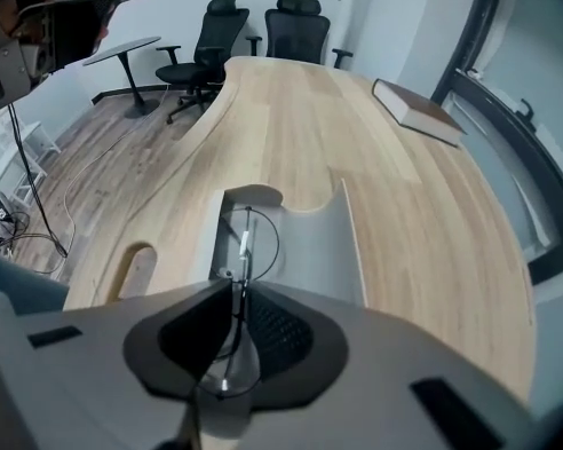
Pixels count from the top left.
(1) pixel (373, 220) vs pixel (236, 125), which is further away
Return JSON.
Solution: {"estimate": "pixel (236, 125)"}
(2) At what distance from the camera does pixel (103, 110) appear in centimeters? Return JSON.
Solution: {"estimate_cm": 117.2}
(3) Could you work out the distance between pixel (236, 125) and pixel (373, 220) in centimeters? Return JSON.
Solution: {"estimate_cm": 21.2}
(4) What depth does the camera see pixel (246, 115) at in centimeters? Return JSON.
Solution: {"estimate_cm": 22.9}
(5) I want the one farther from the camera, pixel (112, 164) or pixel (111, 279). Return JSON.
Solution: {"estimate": "pixel (112, 164)"}
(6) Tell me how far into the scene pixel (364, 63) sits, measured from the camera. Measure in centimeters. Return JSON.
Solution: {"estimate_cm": 91.7}
